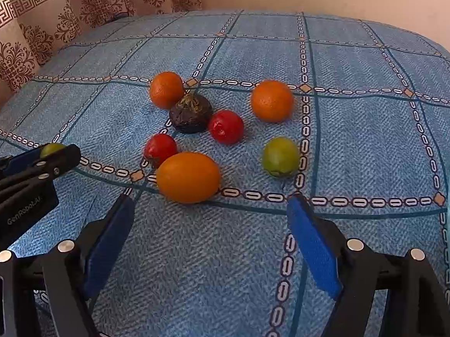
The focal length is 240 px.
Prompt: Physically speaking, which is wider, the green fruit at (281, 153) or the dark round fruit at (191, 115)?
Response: dark round fruit

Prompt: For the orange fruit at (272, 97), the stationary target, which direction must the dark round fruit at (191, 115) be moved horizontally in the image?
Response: right

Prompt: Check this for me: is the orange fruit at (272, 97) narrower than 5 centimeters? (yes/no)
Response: Yes.

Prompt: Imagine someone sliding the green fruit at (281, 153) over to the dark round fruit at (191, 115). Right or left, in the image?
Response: left

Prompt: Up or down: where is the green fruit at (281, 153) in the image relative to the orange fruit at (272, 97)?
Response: down

